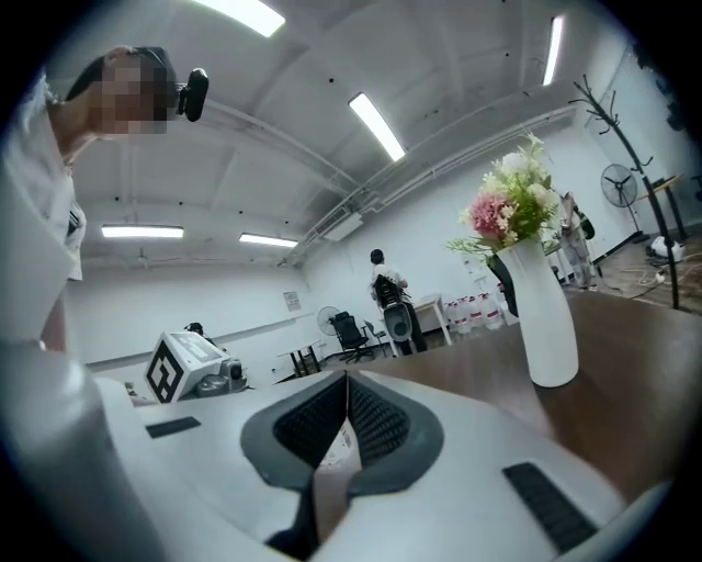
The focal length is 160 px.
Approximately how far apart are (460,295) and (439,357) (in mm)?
2671

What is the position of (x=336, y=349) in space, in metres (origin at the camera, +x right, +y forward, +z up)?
(-0.406, 4.357, -1.681)

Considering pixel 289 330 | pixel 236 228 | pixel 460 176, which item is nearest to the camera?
pixel 460 176

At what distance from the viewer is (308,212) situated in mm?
3361

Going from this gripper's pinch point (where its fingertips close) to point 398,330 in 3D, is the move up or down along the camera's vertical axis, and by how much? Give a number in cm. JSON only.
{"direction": "down", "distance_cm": 41.6}

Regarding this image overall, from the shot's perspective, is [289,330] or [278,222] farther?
[289,330]

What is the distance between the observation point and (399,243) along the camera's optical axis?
10.525 ft

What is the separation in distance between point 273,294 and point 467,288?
4220 millimetres

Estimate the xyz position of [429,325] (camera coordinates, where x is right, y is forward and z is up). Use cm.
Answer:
(155.2, 307.1, -74.4)

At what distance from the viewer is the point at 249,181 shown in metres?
2.095

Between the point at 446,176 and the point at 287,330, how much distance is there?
484.8 centimetres

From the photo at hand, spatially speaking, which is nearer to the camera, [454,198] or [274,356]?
[454,198]

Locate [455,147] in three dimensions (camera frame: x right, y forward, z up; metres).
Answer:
(1.980, 2.269, 2.657)

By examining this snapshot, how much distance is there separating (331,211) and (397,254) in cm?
153.0

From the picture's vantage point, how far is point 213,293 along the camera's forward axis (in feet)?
9.321

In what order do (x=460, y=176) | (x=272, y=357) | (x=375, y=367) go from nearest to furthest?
(x=375, y=367)
(x=460, y=176)
(x=272, y=357)

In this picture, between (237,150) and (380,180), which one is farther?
(380,180)

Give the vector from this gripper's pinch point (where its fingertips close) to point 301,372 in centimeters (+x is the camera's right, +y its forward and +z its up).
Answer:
(-107.9, 319.6, -178.8)

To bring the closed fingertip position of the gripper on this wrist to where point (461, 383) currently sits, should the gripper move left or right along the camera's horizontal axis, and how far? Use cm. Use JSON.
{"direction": "right", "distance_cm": 25.1}

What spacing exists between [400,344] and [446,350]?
5.370 feet

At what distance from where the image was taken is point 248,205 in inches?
98.41

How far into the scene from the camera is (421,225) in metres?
2.917

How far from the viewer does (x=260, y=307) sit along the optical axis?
3.579 metres

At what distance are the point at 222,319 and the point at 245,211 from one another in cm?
216.8

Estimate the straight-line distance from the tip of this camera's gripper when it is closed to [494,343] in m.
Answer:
0.511

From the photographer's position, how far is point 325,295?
446.0 cm

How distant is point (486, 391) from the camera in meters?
0.232
